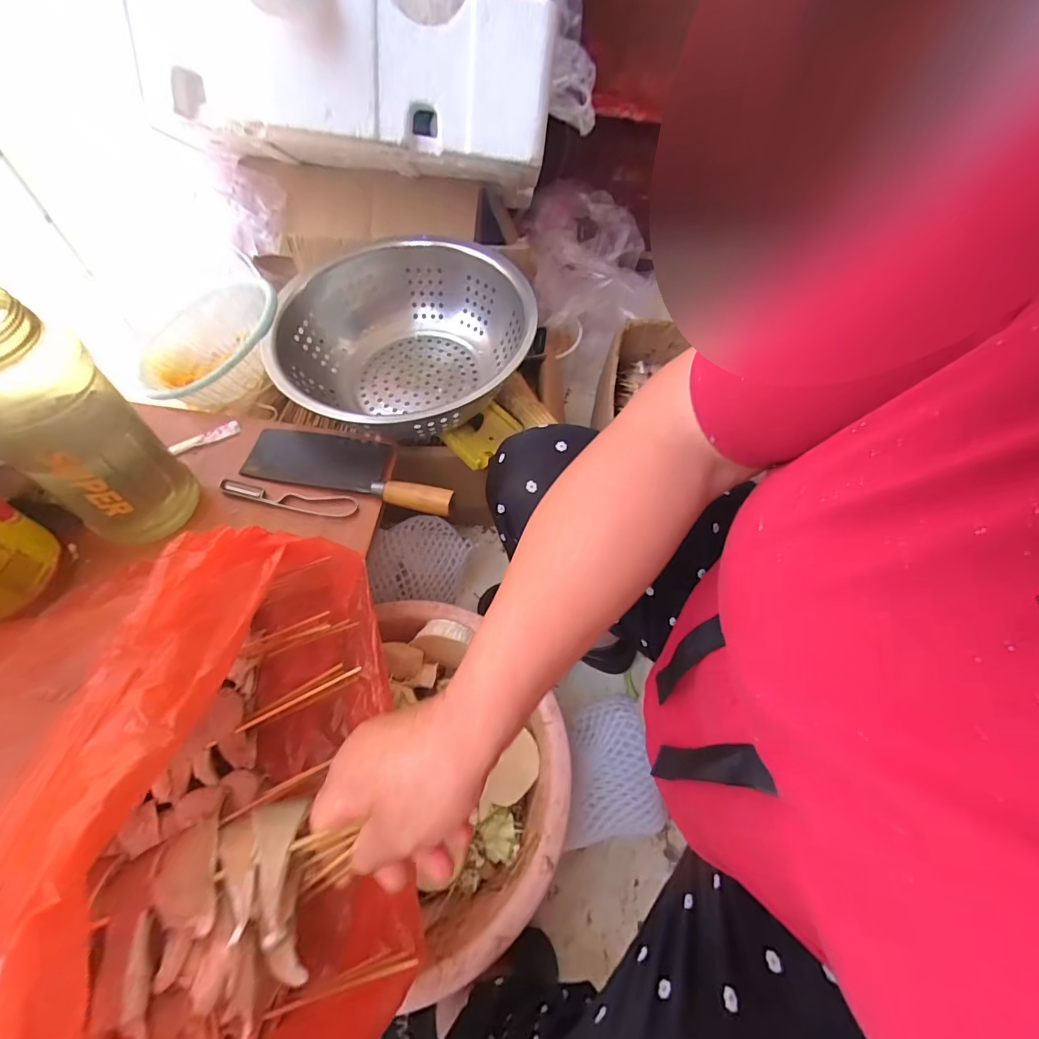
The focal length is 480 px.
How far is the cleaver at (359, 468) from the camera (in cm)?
60.1
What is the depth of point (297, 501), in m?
0.570
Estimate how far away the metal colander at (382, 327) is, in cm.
69.2
